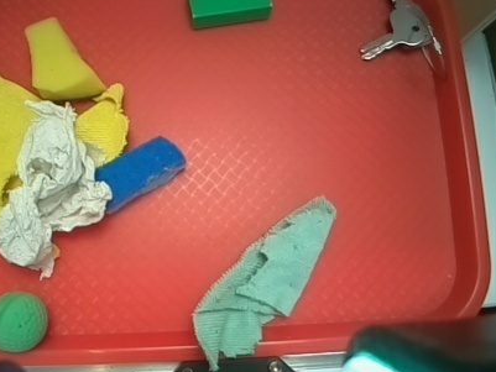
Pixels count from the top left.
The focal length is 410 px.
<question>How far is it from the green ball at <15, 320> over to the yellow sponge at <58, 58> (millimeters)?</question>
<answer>Estimated: 192 millimeters.</answer>
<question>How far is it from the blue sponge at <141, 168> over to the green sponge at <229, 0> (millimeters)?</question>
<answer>Estimated: 150 millimeters.</answer>
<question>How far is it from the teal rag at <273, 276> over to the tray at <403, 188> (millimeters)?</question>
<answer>Estimated: 129 millimeters.</answer>
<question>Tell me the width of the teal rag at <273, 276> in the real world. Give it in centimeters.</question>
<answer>Something like 5.2 centimeters.</answer>
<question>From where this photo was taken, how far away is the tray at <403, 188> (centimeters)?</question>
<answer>I'd say 31.5 centimeters.</answer>
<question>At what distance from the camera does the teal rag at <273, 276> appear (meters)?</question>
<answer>Estimated at 0.289 meters.</answer>
